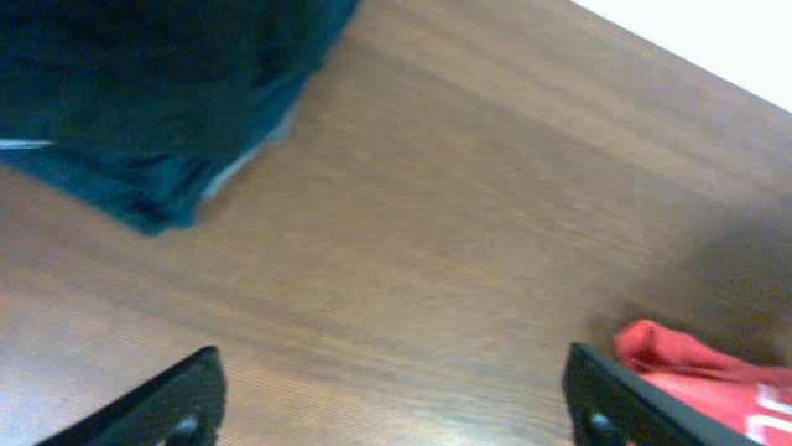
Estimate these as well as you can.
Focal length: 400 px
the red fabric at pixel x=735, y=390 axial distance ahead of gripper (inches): 6.8
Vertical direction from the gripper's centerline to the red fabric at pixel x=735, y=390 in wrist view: down
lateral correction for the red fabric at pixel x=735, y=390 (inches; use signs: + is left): -11.4
